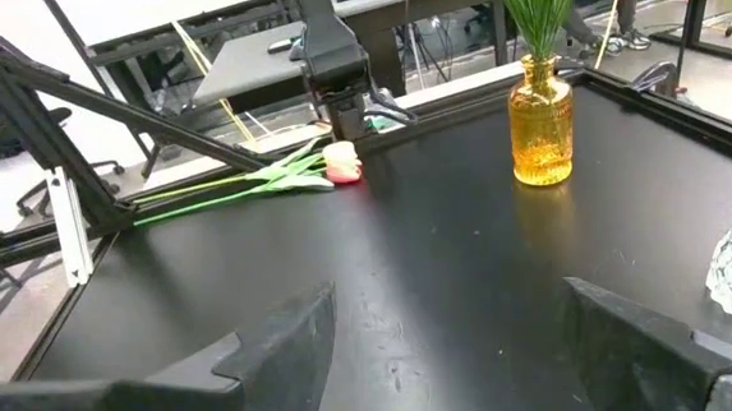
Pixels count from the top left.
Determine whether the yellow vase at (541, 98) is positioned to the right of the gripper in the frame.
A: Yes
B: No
A: Yes
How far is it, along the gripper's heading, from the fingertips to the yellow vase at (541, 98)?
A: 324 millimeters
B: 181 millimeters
A: 324 millimeters
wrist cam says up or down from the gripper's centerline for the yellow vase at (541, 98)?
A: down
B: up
B: up
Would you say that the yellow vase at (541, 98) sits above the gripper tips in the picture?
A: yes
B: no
A: yes
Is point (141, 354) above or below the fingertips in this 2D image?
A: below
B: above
A: below
